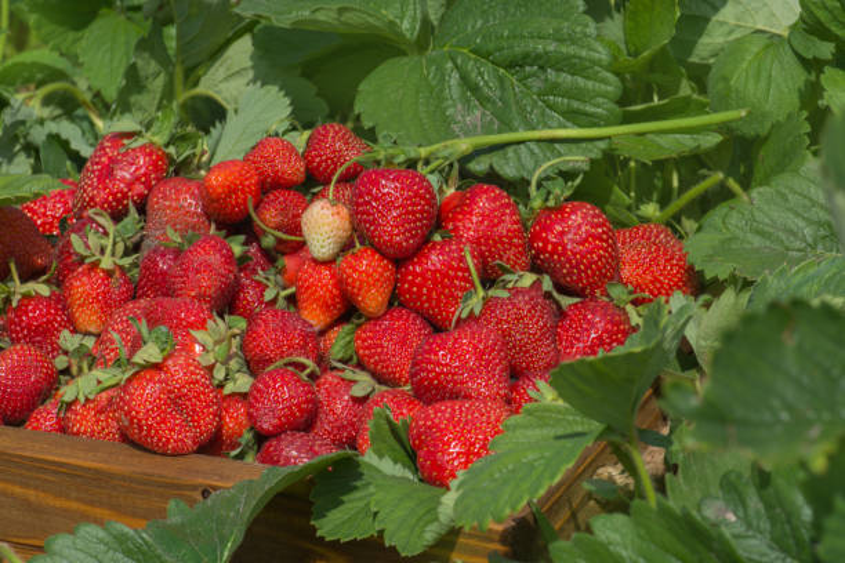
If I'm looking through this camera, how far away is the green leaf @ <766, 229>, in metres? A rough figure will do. 0.54 m.
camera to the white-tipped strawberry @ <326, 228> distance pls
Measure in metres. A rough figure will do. 0.55 m.
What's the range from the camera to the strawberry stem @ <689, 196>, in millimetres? 600 mm.
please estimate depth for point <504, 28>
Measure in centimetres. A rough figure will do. 61 cm.
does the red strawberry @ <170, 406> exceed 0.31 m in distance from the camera Yes.
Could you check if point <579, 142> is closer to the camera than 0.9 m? Yes.
